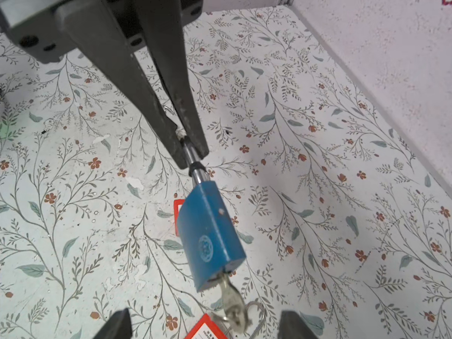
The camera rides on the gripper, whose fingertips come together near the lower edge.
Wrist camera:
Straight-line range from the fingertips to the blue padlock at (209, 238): 30 millimetres.
